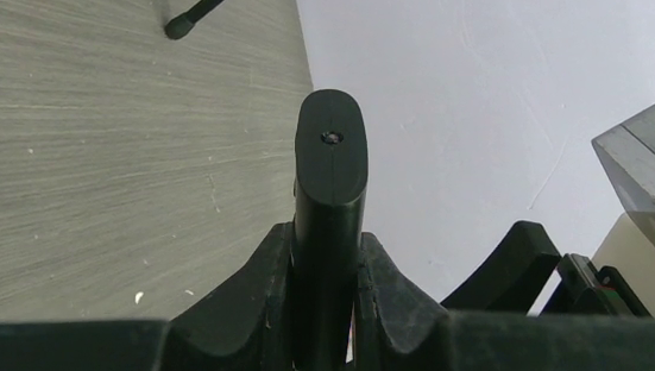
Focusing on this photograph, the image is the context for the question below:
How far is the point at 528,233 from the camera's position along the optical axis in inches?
7.51

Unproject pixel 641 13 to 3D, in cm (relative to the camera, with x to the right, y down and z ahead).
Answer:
(46.2, -25.3, 74.0)

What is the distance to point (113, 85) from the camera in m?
0.40

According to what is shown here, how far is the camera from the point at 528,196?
2.648ft

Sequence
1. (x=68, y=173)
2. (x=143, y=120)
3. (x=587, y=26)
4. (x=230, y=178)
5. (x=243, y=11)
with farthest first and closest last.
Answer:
1. (x=587, y=26)
2. (x=243, y=11)
3. (x=230, y=178)
4. (x=143, y=120)
5. (x=68, y=173)

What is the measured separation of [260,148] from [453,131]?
0.35 m

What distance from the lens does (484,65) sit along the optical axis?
0.81 metres

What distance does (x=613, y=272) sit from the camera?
18.9 centimetres

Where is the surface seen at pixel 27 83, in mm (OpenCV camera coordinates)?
(-189, -64, 321)

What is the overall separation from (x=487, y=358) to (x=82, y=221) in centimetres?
35.7

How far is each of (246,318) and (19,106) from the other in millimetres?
299

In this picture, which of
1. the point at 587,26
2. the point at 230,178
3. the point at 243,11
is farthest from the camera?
the point at 587,26

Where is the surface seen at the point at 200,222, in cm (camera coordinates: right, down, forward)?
(-11.8, 3.4, 47.8)

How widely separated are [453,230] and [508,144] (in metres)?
0.16

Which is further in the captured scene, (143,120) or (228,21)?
(228,21)

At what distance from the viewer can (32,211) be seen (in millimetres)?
309

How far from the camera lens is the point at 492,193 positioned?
2.695ft

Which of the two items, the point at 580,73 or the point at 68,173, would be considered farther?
the point at 580,73

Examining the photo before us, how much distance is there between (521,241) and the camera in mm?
191

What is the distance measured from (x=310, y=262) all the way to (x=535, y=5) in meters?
0.80

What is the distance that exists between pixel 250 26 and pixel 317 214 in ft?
2.00

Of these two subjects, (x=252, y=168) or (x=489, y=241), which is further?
(x=489, y=241)

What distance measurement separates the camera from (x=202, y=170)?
19.52 inches
